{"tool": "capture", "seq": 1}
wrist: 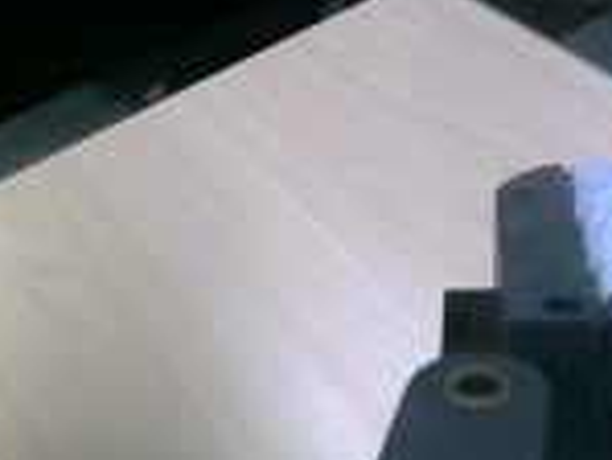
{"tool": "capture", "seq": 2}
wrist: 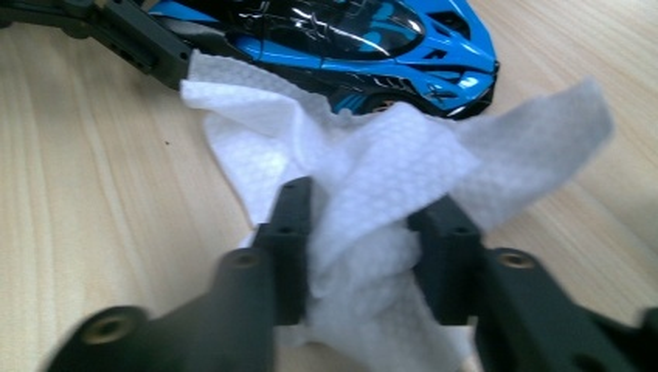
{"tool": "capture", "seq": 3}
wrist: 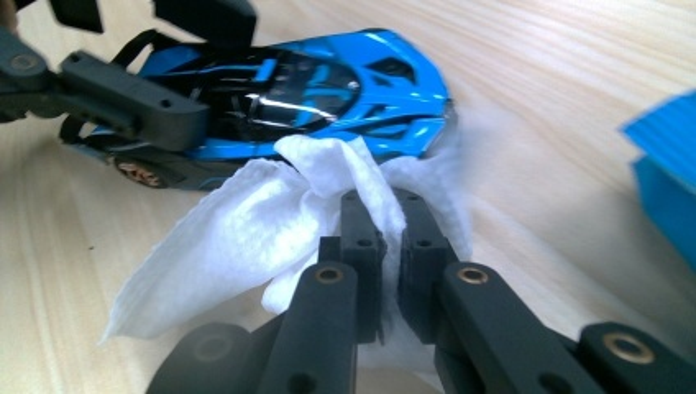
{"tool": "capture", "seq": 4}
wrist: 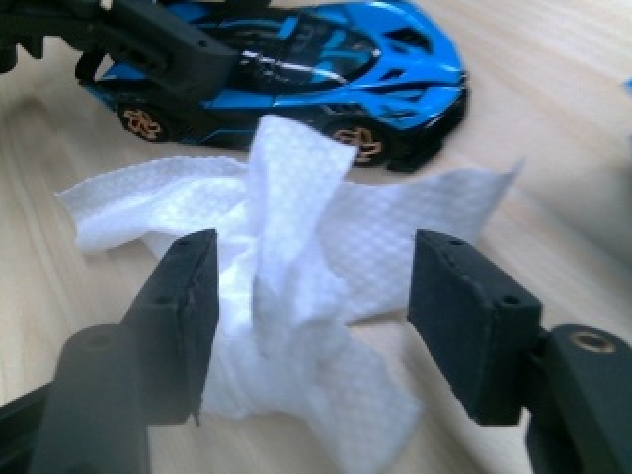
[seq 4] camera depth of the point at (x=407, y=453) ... 10.7 centimetres.
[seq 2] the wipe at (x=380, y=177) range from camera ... 8.6 centimetres.
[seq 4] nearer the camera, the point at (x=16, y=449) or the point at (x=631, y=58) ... The point at (x=16, y=449).
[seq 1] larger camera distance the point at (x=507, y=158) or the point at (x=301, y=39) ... The point at (x=301, y=39).
